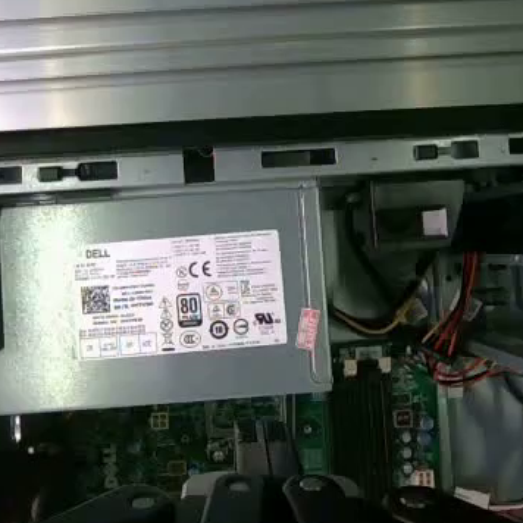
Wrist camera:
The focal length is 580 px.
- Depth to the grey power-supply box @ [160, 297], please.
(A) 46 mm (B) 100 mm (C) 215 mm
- (C)
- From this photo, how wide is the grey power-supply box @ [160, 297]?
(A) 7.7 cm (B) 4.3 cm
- (A)
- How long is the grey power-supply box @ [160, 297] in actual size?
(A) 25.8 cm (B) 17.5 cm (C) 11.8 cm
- (C)
